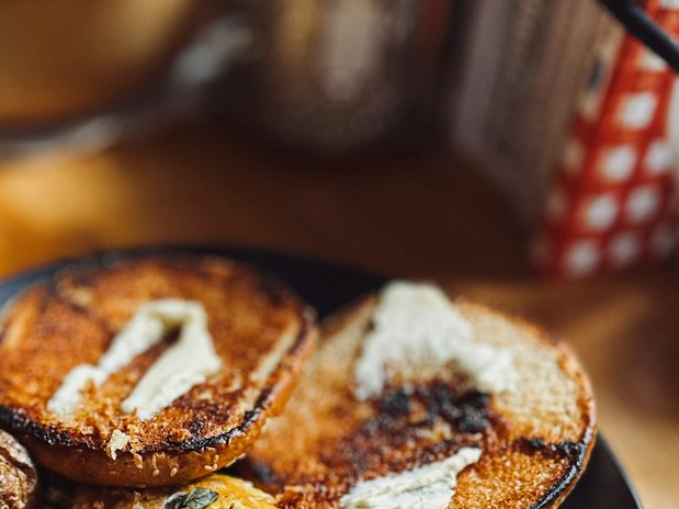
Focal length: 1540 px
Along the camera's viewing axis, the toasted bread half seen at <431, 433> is 506 mm out.
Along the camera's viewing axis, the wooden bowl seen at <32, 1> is 639 mm out.
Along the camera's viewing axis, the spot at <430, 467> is 494 mm out.
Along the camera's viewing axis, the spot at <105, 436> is 483 mm out.
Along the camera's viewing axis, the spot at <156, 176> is 699 mm out.
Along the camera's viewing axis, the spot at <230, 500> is 473 mm out.
